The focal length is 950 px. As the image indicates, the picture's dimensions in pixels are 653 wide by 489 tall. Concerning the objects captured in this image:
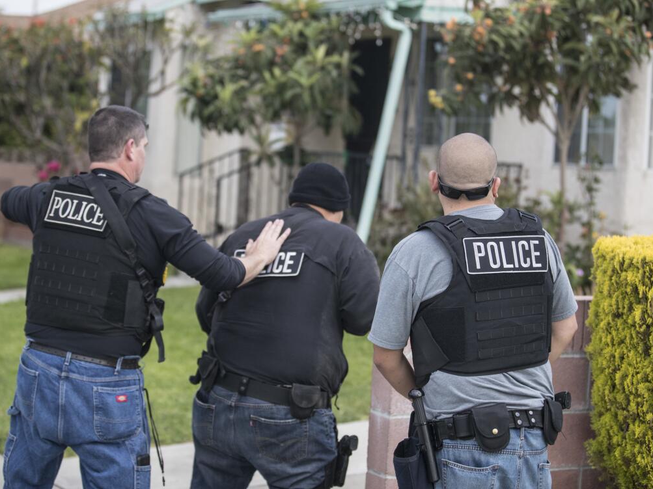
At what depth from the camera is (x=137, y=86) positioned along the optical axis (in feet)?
40.9

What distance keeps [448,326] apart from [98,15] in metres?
11.5

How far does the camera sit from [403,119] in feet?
35.0

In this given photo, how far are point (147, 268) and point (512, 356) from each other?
1.47m

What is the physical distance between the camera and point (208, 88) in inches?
427

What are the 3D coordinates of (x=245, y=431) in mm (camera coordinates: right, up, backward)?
(-324, -745, -3783)

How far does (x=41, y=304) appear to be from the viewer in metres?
3.73

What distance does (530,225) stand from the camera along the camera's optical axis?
320 centimetres

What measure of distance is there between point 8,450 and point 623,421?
2.60 metres

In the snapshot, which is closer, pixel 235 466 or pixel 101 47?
pixel 235 466

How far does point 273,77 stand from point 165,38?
273 cm

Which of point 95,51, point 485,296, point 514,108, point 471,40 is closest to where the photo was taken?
point 485,296

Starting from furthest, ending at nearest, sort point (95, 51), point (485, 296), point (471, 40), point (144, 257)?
point (95, 51), point (471, 40), point (144, 257), point (485, 296)

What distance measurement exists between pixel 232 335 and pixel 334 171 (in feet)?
2.73

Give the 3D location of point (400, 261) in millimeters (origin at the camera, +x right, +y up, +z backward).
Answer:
(239, -56, -3089)

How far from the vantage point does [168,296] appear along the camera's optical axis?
1097 cm

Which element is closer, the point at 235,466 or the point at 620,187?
the point at 235,466

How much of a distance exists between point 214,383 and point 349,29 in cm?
759

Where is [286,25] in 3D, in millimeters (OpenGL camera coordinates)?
(-439, 2425, -10521)

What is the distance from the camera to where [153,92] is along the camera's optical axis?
12.7 metres

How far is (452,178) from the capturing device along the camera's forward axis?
10.4 ft

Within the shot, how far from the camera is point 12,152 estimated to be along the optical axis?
1644cm

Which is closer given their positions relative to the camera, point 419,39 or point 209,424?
point 209,424
